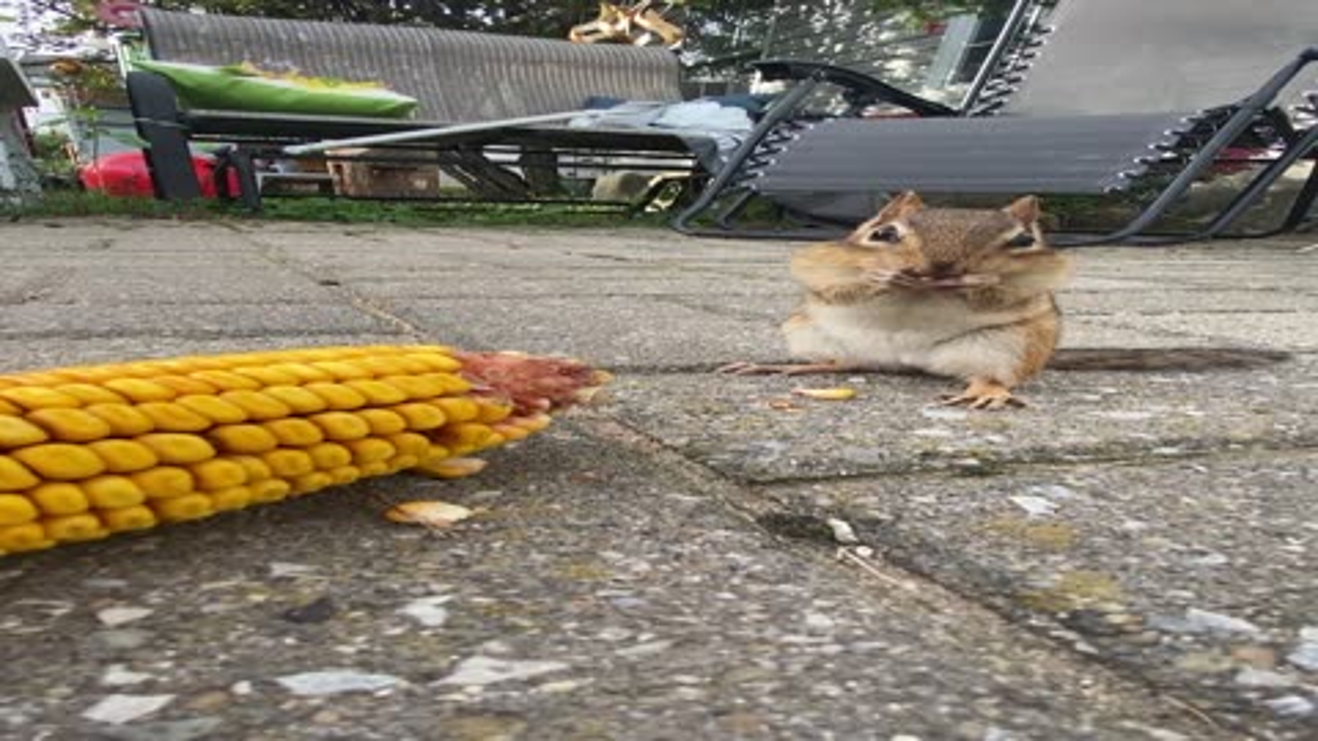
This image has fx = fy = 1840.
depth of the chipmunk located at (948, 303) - 519 millimetres
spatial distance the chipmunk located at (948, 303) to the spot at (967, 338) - 12 millimetres
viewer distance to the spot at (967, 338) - 521 millimetres
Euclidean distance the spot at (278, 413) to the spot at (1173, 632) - 206 millimetres
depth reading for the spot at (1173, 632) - 403 millimetres
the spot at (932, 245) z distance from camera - 514 millimetres
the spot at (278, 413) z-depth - 422 millimetres
